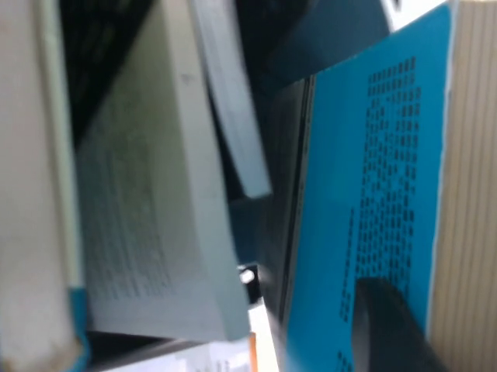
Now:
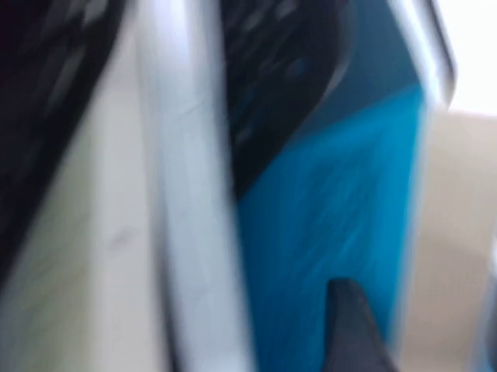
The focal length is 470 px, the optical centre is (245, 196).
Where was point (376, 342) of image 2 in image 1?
on the gripper
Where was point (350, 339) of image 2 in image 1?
on the gripper
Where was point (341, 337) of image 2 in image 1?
on the gripper
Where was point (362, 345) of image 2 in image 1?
on the gripper
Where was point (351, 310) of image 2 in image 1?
on the gripper
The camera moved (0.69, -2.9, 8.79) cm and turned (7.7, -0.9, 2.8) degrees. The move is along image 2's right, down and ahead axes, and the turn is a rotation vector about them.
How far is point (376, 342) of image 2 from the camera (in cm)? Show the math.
Same point in image 1: it moves with the camera, so can't triangulate
Depth by eye: about 8.2 cm
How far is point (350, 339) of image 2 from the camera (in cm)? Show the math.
Same point in image 1: it moves with the camera, so can't triangulate
Depth by eye: about 8.3 cm
